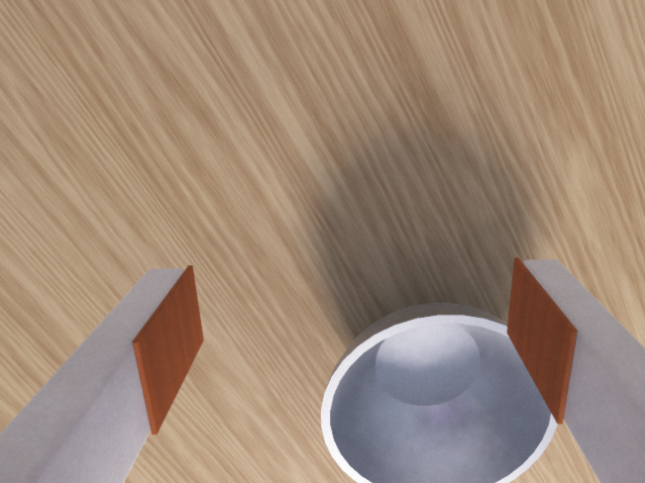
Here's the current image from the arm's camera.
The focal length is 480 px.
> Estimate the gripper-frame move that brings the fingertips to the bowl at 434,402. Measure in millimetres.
Right 33 mm, down 78 mm and forward 53 mm
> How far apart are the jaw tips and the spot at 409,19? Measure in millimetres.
88 mm
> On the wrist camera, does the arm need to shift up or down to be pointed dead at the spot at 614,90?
Up
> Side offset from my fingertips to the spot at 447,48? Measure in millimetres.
Right 30 mm
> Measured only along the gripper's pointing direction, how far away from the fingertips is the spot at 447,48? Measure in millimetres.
54 mm
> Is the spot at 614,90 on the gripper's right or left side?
Right
